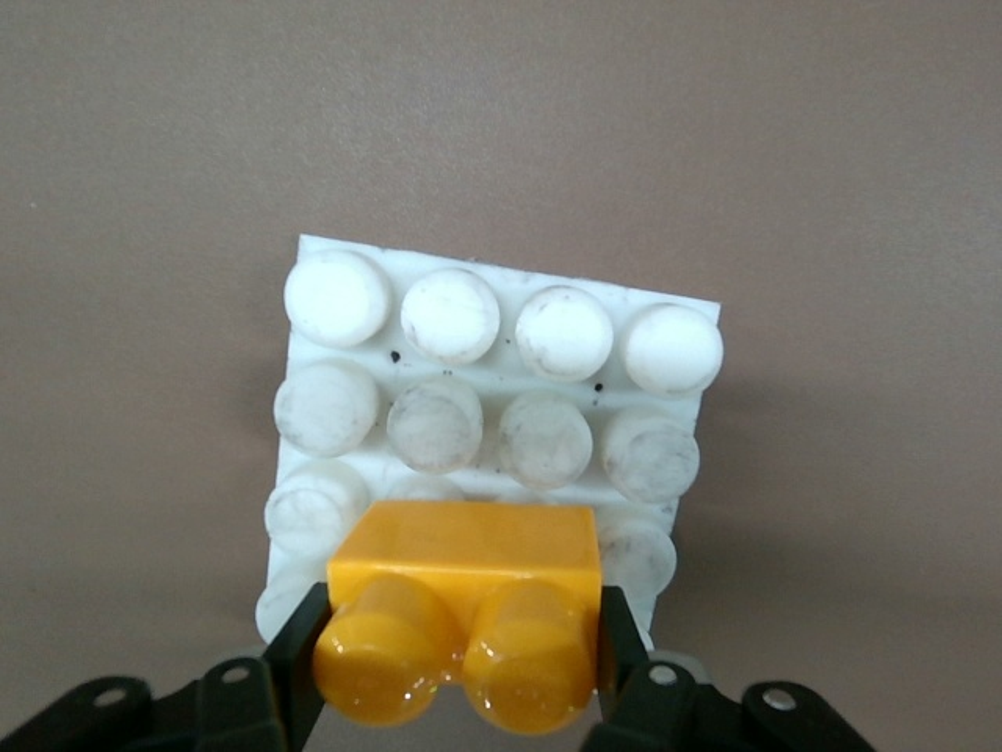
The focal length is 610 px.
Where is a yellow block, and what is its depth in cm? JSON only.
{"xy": [478, 594], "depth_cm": 13.2}
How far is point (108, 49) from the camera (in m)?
0.17
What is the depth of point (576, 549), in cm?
14.2
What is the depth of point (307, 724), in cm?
13.2
